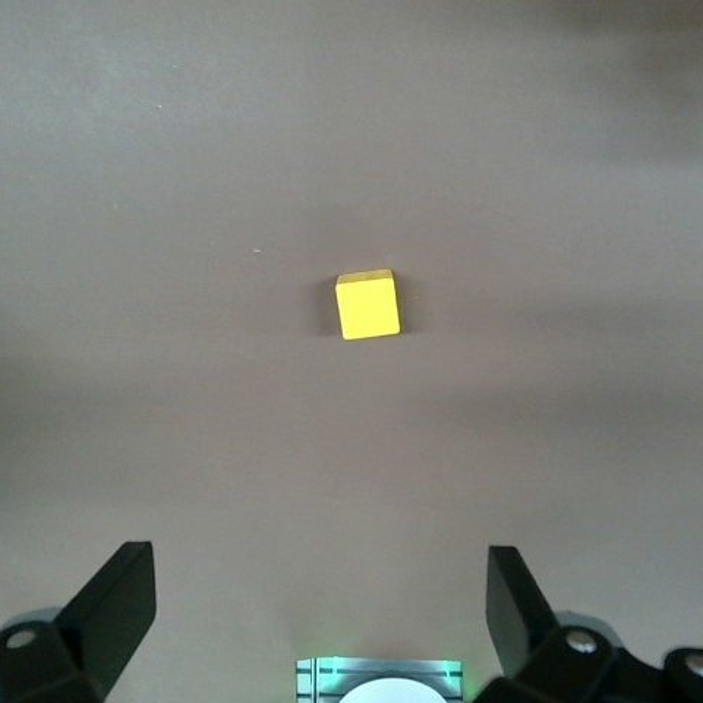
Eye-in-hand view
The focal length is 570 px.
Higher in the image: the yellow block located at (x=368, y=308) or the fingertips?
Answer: The yellow block located at (x=368, y=308)
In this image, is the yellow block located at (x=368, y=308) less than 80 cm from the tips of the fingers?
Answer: Yep
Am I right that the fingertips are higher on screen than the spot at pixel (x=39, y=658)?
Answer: Yep
